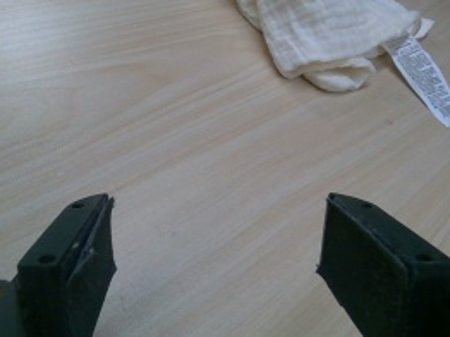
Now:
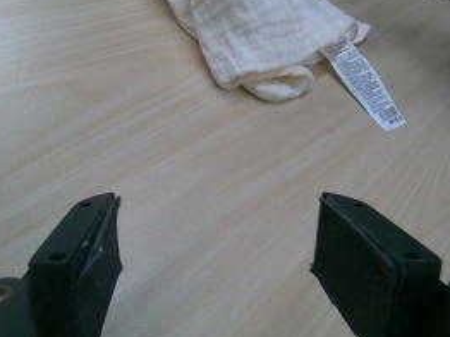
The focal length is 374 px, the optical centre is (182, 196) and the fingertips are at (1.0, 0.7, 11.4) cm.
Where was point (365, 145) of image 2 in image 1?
[424, 140]
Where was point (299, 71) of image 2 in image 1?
[361, 63]
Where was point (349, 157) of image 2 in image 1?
[408, 150]
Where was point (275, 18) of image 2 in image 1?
[341, 9]
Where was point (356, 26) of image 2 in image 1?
[419, 21]
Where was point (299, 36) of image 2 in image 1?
[363, 28]
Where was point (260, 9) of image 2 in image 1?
[326, 0]
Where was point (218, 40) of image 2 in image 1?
[283, 29]
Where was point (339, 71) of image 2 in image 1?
[399, 65]
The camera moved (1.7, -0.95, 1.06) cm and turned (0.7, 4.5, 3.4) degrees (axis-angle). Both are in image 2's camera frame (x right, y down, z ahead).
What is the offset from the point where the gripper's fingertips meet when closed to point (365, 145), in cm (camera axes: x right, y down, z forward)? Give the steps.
Match in image 1: (424, 140)
Lens distortion: small, but the shift is too small to rely on once the turn is undone
Depth by eye ≈ 24.5 cm
Right of the camera = (x − centre x) × depth / focal length = (365 − 182) × 24.5 / 374 = 12.0 cm
Down from the camera = (y − centre y) × depth / focal length = (145 − 196) × 24.5 / 374 = -3.3 cm
From the fingertips = (right, down, depth) − fingertips = (12.0, -3.3, 24.5) − (1.0, 0.7, 11.4) = (11.0, -4.0, 13.1) cm
If I closed now, would that point be between the fingertips? no
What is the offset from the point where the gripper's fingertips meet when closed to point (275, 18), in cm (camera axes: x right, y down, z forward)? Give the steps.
Match in image 1: (341, 9)
Lens distortion: small
Without the rotation = (341, 9) rotated by (-0.7, -4.5, -3.4) degrees = (296, 12)
Shift in x = 296 − 275 = 21 px
Pixels from centre = 296 − 182 = 114 px
Depth = (focal length × move right − pixels from centre × move ahead) / shift = (374 × 1.7 − 114 × 1.06) / 21 = (635.8 − 120.84) / 21 = 514.96 / 21 = 24.5 cm
Right of the camera ≈ 6.2 cm
Down from the camera ≈ -11.8 cm
From the fingertips = (right, down, depth) − fingertips = (6.2, -11.8, 24.5) − (1.0, 0.7, 11.4) = (5.2, -12.5, 13.1) cm
If I closed now, would that point be between the fingertips? no
